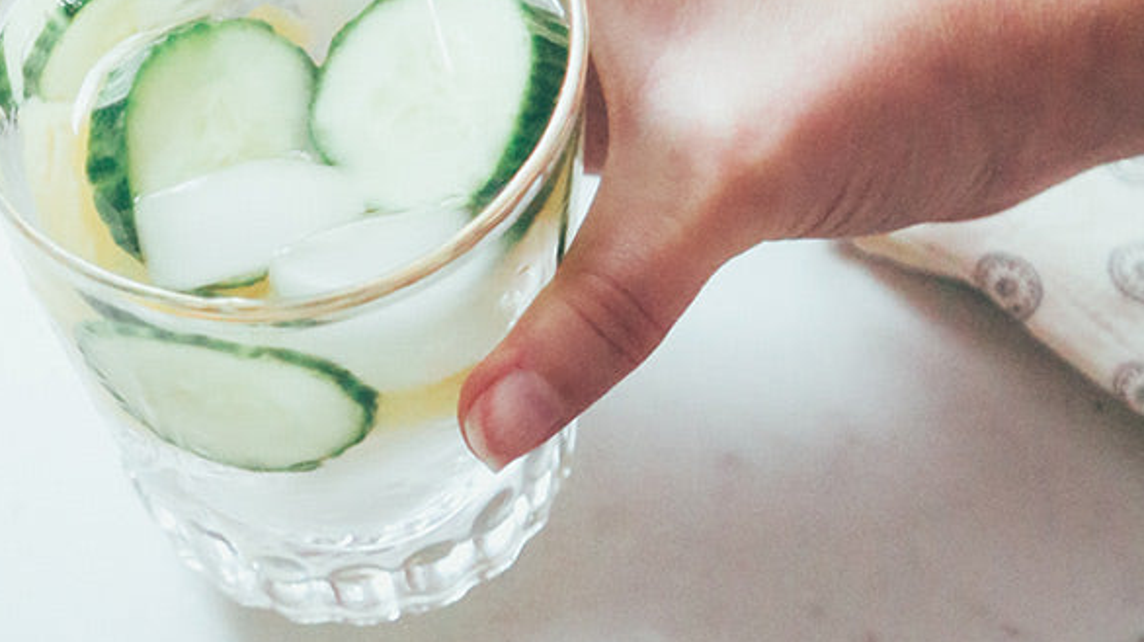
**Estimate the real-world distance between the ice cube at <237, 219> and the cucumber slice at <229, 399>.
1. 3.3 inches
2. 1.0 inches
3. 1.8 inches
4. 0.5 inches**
2

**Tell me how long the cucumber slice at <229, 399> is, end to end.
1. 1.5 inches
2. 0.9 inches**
1

